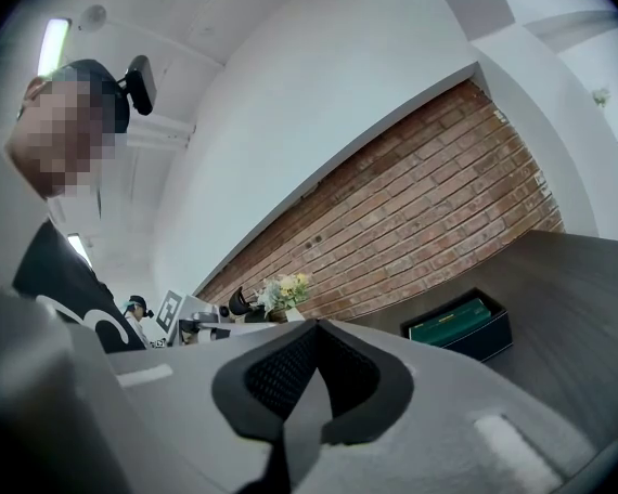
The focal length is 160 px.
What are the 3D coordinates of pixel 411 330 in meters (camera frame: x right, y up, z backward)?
(0.220, -0.184, -0.295)

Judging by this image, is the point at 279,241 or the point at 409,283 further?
the point at 279,241

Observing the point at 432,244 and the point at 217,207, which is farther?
the point at 217,207

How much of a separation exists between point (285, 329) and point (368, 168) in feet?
2.383

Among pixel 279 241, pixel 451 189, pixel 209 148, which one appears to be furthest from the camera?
pixel 209 148

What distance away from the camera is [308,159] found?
640mm

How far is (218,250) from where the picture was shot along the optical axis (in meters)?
1.094

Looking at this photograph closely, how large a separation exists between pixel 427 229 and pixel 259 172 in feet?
2.724

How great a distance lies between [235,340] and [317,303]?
2.788 feet

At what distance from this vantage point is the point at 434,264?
554mm

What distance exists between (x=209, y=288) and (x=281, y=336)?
184.5cm

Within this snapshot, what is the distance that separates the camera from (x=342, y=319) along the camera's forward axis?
81.1 cm

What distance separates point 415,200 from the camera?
562 mm

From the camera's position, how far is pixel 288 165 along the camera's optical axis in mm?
694

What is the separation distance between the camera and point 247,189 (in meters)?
0.856

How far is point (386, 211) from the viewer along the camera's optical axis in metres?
0.631

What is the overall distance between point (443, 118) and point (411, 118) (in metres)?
0.139

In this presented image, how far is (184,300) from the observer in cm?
17.4

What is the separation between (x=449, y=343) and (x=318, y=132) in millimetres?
784

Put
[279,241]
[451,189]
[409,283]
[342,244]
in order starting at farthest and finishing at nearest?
[279,241]
[342,244]
[409,283]
[451,189]

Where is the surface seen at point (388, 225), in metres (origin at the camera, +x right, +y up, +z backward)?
(0.332, 0.088, -0.634)

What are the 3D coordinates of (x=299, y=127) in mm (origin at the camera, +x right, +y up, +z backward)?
(-47, 540, -638)

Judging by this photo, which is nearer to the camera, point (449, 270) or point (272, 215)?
point (449, 270)
